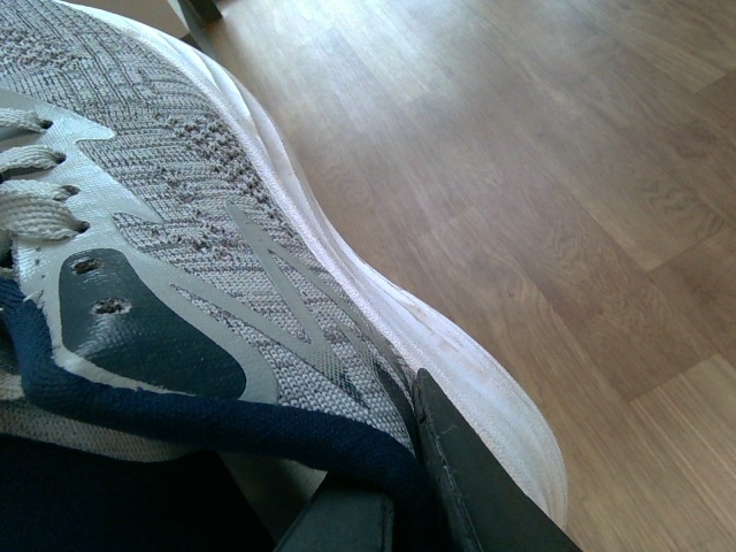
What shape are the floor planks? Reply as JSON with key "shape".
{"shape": "rectangular"}
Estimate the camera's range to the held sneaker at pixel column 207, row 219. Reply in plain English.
Its depth is about 10.0 cm.
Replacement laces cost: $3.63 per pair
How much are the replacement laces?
$3.63 per pair
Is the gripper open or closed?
Closed on the shoe's edge
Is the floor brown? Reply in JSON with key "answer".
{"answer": "yes"}
